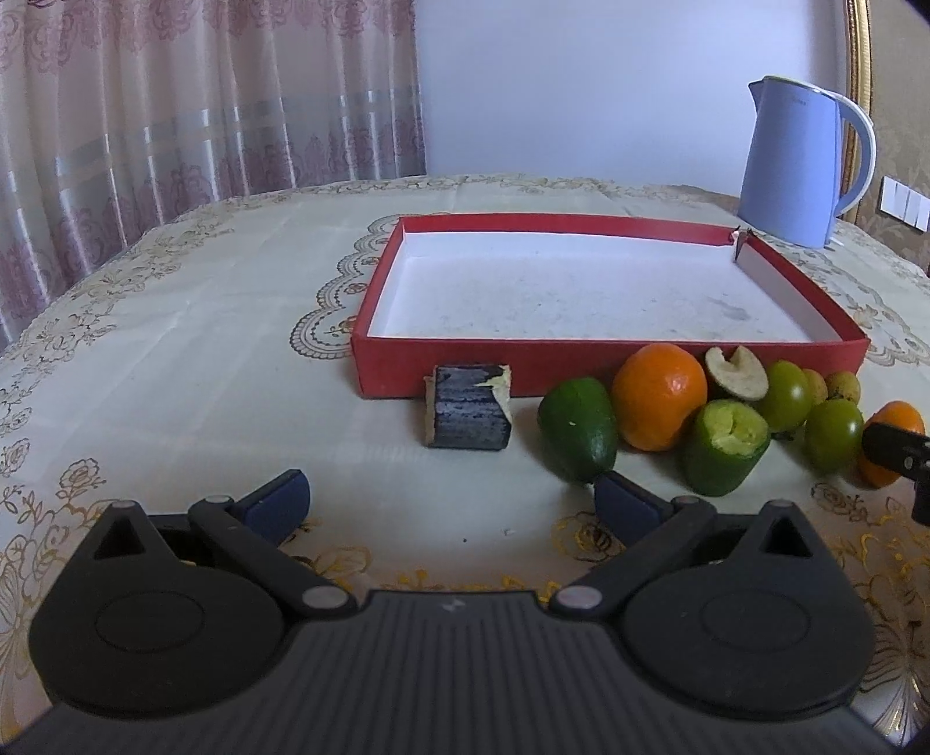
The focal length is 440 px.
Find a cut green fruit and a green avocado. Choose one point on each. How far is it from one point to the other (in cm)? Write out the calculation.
Cut green fruit: pixel (724, 446), depth ≈ 13.6 cm
Green avocado: pixel (579, 429), depth ≈ 15.5 cm
Difference in the image plane ≈ 5.4 cm
Depth difference = 15.5 - 13.6 = 1.9 cm
Distance = √(difference in the image plane² + depth difference²) = √(5.4² + 1.9²) = 5.7 cm
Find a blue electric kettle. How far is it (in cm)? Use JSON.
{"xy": [800, 163], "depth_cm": 37.9}
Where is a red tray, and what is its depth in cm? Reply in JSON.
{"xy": [605, 363], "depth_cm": 18.6}
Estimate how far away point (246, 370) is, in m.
0.23
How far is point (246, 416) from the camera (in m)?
0.20
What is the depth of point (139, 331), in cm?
27.8
